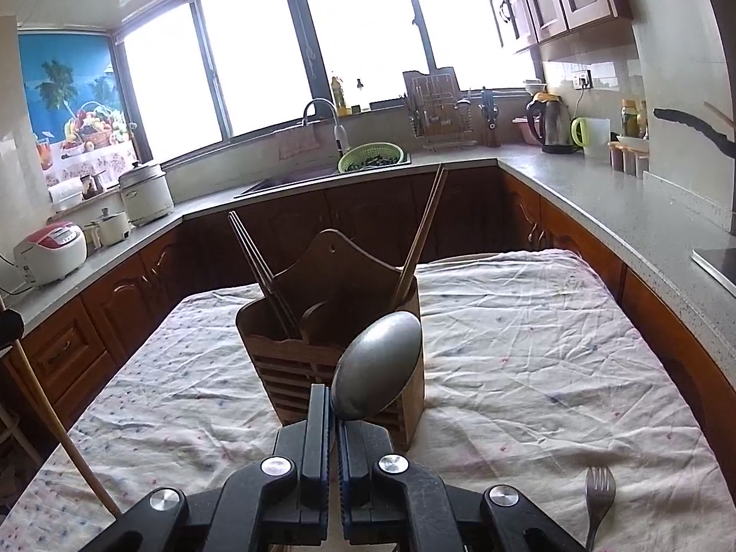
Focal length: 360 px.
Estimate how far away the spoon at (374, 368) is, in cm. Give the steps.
True size ≈ 3.8 cm
Edges: (340, 417), (413, 315)
Apparent size = √((413 − 340)² + (417 − 315)²) = 125 px
Depth = focal length × true size / apparent size = 360 × 3.8 / 125 = 10.9 cm
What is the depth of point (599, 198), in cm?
61.5
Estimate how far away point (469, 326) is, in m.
0.441
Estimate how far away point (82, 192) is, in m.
1.583
